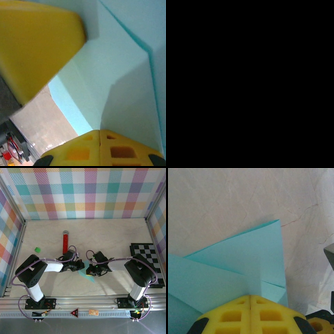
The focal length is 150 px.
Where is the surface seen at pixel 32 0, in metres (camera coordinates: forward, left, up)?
(0.097, 0.031, 0.051)

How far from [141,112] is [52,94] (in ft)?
0.27

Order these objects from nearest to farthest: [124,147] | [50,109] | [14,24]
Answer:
1. [14,24]
2. [124,147]
3. [50,109]

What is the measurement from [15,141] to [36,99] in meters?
0.24

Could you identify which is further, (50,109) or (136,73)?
(50,109)

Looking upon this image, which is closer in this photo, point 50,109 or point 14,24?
point 14,24

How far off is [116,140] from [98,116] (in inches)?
0.71

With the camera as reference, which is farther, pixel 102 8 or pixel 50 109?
pixel 50 109

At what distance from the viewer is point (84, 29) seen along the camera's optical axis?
71 millimetres

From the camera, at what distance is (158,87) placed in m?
0.05

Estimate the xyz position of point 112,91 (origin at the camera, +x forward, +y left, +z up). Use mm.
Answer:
(71, -14, -4)

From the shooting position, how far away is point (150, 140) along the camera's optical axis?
0.214 feet

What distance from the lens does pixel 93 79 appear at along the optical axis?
0.258ft

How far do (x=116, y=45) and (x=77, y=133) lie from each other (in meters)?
0.08

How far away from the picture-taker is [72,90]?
10.0 centimetres

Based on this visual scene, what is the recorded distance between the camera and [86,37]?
0.235ft

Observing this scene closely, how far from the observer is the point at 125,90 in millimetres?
65

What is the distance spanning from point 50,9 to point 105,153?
62mm

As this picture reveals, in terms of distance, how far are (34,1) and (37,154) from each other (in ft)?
0.84

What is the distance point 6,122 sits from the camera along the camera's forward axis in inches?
13.82

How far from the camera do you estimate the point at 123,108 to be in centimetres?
7.1

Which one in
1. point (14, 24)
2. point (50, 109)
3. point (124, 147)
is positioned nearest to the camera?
point (14, 24)

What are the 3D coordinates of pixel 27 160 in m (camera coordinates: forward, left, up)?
(0.344, 0.119, -0.168)
